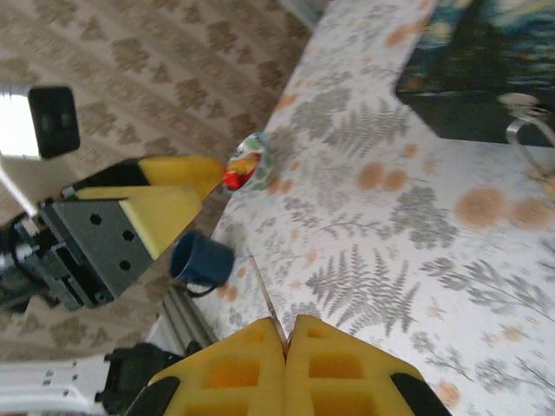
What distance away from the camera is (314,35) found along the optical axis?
0.741 meters

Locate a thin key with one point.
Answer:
[265,295]

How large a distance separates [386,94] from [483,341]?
340 millimetres

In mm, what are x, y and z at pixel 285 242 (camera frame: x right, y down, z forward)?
(9, 52, 517)

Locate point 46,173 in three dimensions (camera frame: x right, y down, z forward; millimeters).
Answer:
(-147, -21, 211)

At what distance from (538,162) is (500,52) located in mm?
100

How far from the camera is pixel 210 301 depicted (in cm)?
62.3

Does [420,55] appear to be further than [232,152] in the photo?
No

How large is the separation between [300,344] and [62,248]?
16.2 centimetres

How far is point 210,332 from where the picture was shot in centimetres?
57.9

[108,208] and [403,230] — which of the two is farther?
[403,230]

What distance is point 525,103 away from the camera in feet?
0.777

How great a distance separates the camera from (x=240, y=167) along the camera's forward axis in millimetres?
610

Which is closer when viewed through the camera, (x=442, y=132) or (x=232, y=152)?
(x=442, y=132)

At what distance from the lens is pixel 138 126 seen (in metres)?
0.691

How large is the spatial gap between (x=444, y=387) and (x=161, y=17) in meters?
0.757

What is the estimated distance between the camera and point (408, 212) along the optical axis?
0.368m

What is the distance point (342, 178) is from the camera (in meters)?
0.476
